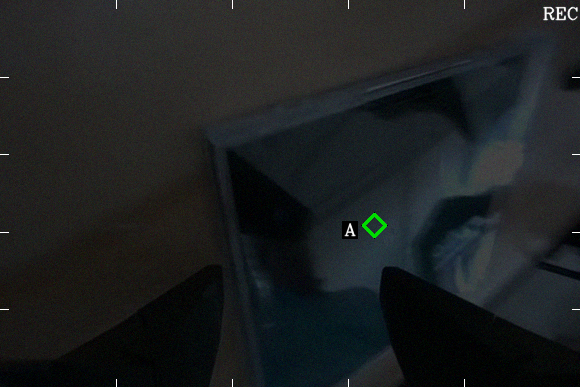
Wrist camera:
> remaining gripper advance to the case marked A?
3.2 centimeters.
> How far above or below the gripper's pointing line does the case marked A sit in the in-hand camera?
Up by 0.5 centimeters.
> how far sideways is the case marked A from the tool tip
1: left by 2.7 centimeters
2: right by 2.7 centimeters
2: right by 2.7 centimeters
